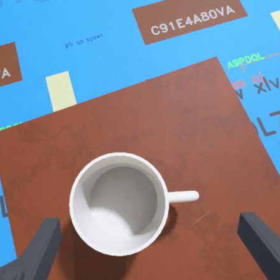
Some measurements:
Comparing point column 5, row 163 and point column 87, row 220, the more distant object is point column 5, row 163.
The depth at the mug at column 121, row 203 is 28.0cm.
The distance from the camera to point column 97, row 270 comes out to 26.4cm.
Looking through the camera, point column 195, row 70 is about 33.2cm away.
The depth at point column 241, row 275 is 26.7cm.
